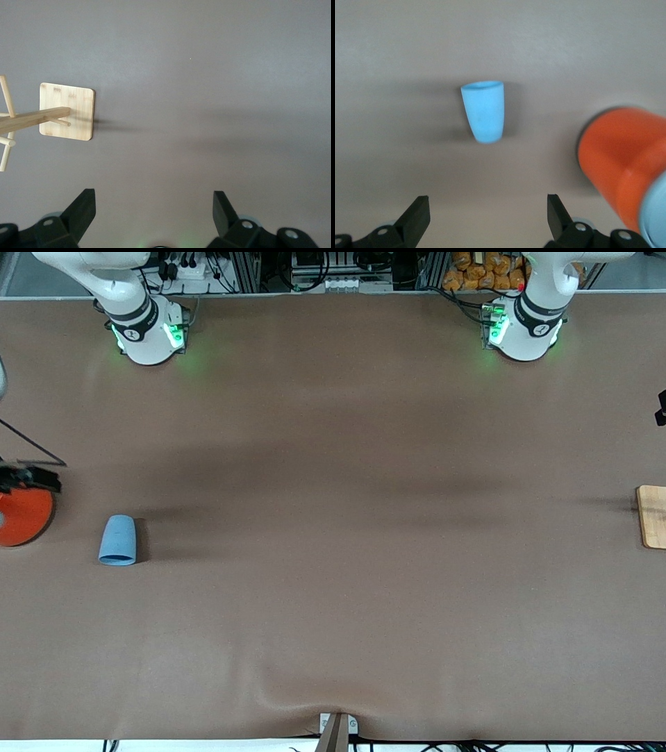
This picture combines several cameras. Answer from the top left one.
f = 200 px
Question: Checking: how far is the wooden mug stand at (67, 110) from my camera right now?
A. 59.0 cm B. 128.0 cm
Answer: A

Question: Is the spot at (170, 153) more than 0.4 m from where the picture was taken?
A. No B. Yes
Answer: B

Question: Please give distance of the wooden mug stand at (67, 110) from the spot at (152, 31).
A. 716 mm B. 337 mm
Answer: B

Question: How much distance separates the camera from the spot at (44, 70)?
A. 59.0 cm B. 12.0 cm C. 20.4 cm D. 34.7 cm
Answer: A

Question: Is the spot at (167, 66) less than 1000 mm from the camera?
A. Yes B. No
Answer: A

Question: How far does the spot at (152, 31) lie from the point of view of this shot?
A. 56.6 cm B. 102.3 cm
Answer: A

